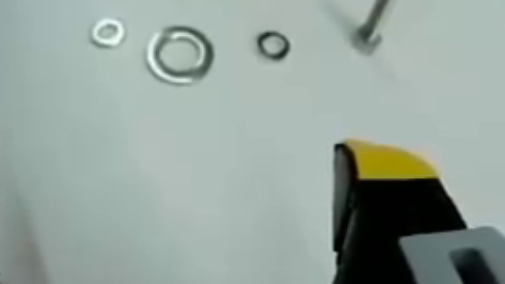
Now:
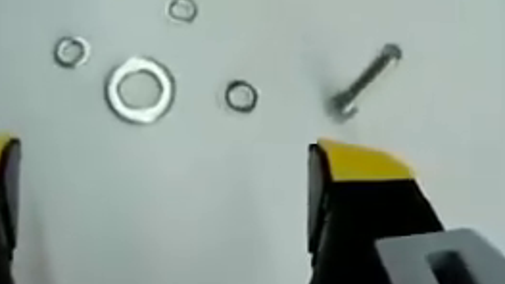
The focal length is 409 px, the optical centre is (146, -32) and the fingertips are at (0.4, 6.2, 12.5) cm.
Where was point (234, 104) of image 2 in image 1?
[268, 53]
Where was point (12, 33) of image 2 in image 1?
[46, 27]
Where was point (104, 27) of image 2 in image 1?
[133, 8]
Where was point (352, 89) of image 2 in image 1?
[371, 18]
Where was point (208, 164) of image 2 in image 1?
[255, 108]
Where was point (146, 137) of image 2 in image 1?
[193, 93]
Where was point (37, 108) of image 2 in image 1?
[83, 86]
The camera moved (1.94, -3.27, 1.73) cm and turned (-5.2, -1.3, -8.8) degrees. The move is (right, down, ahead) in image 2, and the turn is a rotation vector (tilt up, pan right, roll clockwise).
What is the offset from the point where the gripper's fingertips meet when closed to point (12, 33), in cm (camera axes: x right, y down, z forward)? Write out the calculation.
Match in image 1: (46, 27)
Lens distortion: small
Without the rotation = (46, 27) rotated by (5.2, 1.3, 8.8) degrees = (52, -26)
Disparity in y = -26 - 33 = -59 px
Pixels from centre = -26 - (-32) = 6 px
Depth = (focal length · move down - pixels from centre · move ahead) / disparity = (409 · (-3.27) - 6 · 1.73) / (-59) = (-1337.43 - 10.38) / (-59) = -1347.81 / (-59) = 22.8 cm
Right of the camera ≈ -7.9 cm
Down from the camera ≈ 3.8 cm
Offset = (right, down, depth) - fingertips = (-7.9, 3.8, 22.8) - (0.4, 6.2, 12.5) = (-8.3, -2.4, 10.3) cm
If I closed now, would that point be between the fingertips? no
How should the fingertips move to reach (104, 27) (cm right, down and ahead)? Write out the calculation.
Match in image 1: (133, 8)
Lens distortion: small
Without the rotation = (133, 8) rotated by (5.2, 1.3, 8.8) degrees = (139, -31)
Disparity in y = -31 - 27 = -58 px
Pixels from centre = -31 - (-32) = 1 px
Depth = (focal length · move down - pixels from centre · move ahead) / disparity = (409 · (-3.27) - 1 · 1.73) / (-58) = (-1337.43 - 1.73) / (-58) = -1339.16 / (-58) = 23.1 cm
Right of the camera = (x - centre x) · depth / focal length = (104 - 146) · 23.1 / 409 = -2.4 cm
Down from the camera = (y - centre y) · depth / focal length = (27 - (-32)) · 23.1 / 409 = 3.3 cm
Offset = (right, down, depth) - fingertips = (-2.4, 3.3, 23.1) - (0.4, 6.2, 12.5) = (-2.8, -2.9, 10.6) cm
If I closed now, would that point be between the fingertips? no
